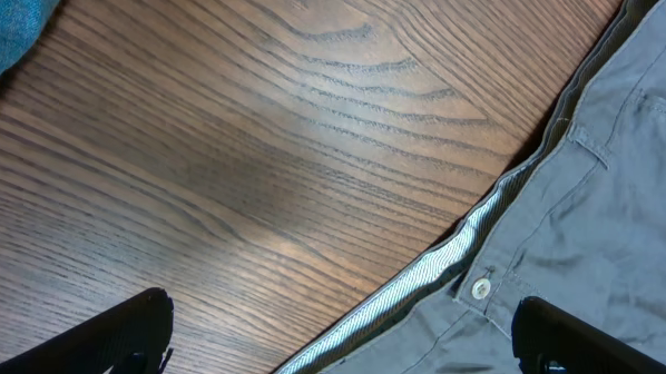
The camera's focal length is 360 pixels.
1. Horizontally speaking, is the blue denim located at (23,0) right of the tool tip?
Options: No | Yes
No
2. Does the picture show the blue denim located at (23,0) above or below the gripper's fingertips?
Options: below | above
above
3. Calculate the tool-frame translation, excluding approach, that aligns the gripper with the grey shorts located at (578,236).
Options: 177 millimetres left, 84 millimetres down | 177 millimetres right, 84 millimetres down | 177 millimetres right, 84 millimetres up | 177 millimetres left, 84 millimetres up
177 millimetres right, 84 millimetres down
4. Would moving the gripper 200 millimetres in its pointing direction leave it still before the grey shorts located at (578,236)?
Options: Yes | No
No
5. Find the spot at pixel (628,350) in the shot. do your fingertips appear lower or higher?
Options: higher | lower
higher
